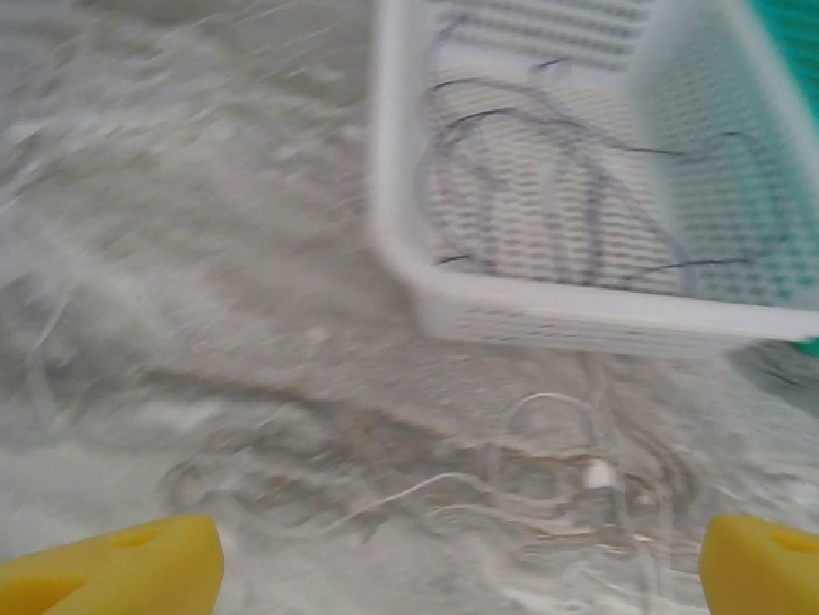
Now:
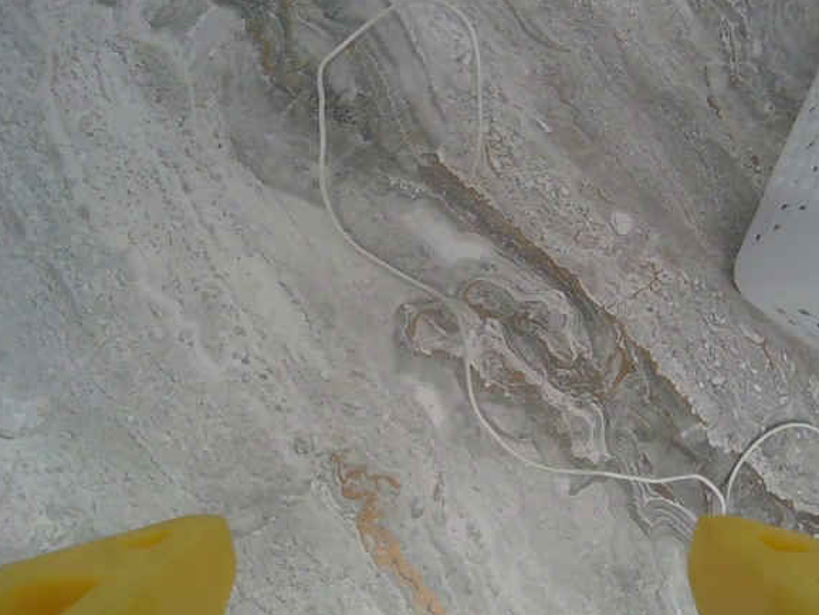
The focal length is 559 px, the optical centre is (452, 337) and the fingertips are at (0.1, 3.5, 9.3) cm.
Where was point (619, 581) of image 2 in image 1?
[440, 588]
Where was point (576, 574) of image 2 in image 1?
[400, 602]
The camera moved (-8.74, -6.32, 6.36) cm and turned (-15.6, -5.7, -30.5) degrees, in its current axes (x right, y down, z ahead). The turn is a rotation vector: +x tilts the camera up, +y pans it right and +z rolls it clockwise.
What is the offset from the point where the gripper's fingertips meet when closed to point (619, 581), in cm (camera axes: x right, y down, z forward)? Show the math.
In image 1: (440, 588)
Lens distortion: small
Corrected for the turn = (440, 588) rotated by (15.6, 5.7, 30.5) degrees = (414, 404)
Parallax in x = 414 - 619 = -205 px
Pixels from centre = 414 - 452 = -38 px
Depth = (focal length * move right - pixels from centre * move ahead) / parallax = (559 * (-8.74) - (-38) * 6.36) / (-205) = (-4885.66 - (-241.68)) / (-205) = -4643.98 / (-205) = 22.7 cm
Right of the camera = (x - centre x) * depth / focal length = (619 - 452) * 22.7 / 559 = 6.8 cm
Down from the camera = (y - centre y) * depth / focal length = (581 - 337) * 22.7 / 559 = 9.9 cm
From the fingertips = (right, down, depth) - fingertips = (6.8, 9.9, 22.7) - (0.1, 3.5, 9.3) = (6.7, 6.4, 13.4) cm
Would closing now pinch that exact spot? no
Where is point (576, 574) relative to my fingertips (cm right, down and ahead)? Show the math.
In image 1: (400, 602)
Lens distortion: small
Corrected for the turn = (400, 602) rotated by (15.6, 5.7, 30.5) degrees = (377, 395)
Parallax in x = 377 - 576 = -199 px
Pixels from centre = 377 - 452 = -75 px
Depth = (focal length * move right - pixels from centre * move ahead) / parallax = (559 * (-8.74) - (-75) * 6.36) / (-199) = (-4885.66 - (-477)) / (-199) = -4408.66 / (-199) = 22.2 cm
Right of the camera = (x - centre x) * depth / focal length = (576 - 452) * 22.2 / 559 = 4.9 cm
Down from the camera = (y - centre y) * depth / focal length = (574 - 337) * 22.2 / 559 = 9.4 cm
From the fingertips = (right, down, depth) - fingertips = (4.9, 9.4, 22.2) - (0.1, 3.5, 9.3) = (4.8, 5.9, 12.9) cm
Would closing now pinch that exact spot? no
